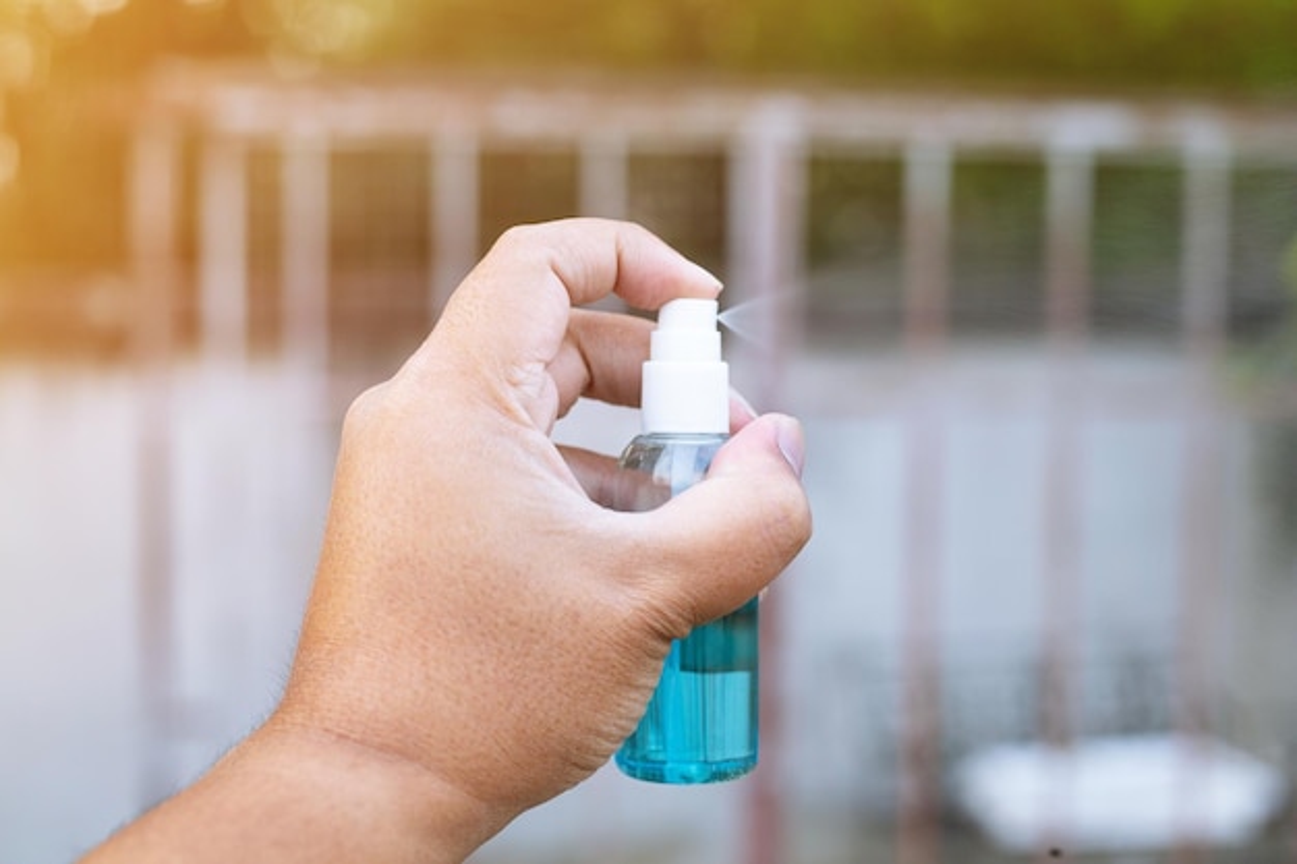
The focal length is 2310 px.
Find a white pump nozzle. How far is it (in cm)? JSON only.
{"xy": [686, 371], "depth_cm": 52.0}
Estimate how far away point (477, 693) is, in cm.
48.4
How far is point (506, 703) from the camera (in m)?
0.485
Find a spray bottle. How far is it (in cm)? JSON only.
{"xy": [719, 647], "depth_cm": 52.3}
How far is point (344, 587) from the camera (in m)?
0.491
